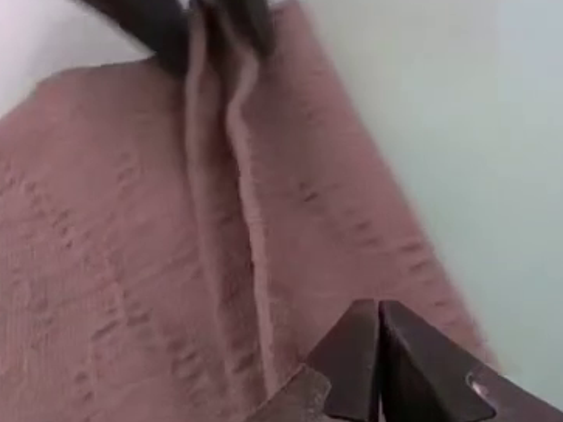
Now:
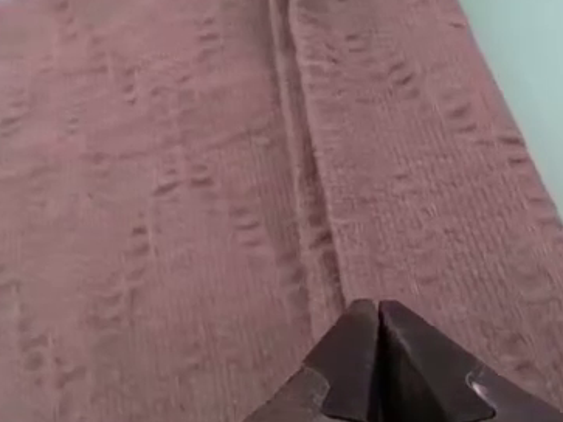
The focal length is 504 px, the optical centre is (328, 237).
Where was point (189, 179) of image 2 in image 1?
[127, 317]
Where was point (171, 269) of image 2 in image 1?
[119, 415]
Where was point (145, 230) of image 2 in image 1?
[88, 376]
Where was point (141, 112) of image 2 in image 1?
[81, 256]
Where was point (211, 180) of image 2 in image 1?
[148, 315]
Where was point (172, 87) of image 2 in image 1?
[110, 227]
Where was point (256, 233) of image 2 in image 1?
[198, 367]
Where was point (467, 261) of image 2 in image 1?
hidden
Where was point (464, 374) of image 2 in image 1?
on the gripper
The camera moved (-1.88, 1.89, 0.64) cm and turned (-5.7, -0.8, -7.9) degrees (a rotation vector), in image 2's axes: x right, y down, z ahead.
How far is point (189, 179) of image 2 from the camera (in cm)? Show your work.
In image 1: (127, 317)
Lens distortion: small
Without the rotation = (127, 317) rotated by (5.7, 0.8, 7.9) degrees = (131, 239)
Disparity in y = 239 - 179 = 60 px
Pixels from centre = 239 - 237 = 2 px
Depth = (focal length · move down - pixels from centre · move ahead) / disparity = (504 · 1.89 - 2 · 0.64) / 60 = (952.56 - 1.28) / 60 = 951.28 / 60 = 15.9 cm
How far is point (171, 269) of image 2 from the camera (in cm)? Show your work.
In image 1: (119, 415)
Lens distortion: small
Without the rotation = (119, 415) rotated by (5.7, 0.8, 7.9) degrees = (114, 331)
Disparity in y = 331 - 269 = 62 px
Pixels from centre = 331 - 237 = 94 px
Depth = (focal length · move down - pixels from centre · move ahead) / disparity = (504 · 1.89 - 94 · 0.64) / 62 = (952.56 - 60.16) / 62 = 892.4 / 62 = 14.4 cm
